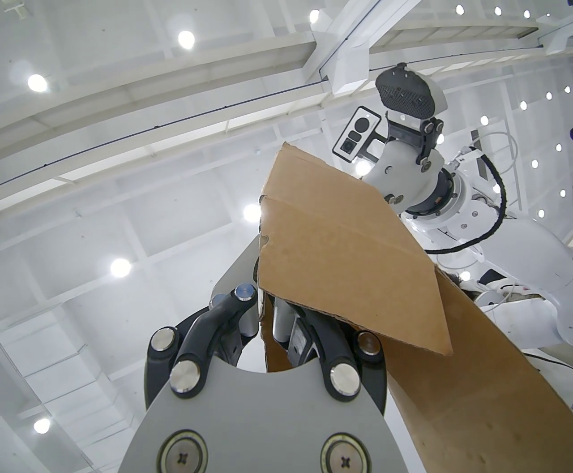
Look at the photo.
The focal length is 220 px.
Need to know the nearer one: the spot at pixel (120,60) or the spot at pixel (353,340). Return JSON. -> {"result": "spot at pixel (353,340)"}
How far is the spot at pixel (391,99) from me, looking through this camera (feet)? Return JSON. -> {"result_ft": 0.6}
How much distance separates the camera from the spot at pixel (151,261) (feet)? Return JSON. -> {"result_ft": 11.4}
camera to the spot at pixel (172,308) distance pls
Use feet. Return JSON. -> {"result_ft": 11.7}
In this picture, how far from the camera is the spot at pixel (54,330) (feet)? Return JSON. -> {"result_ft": 10.7}
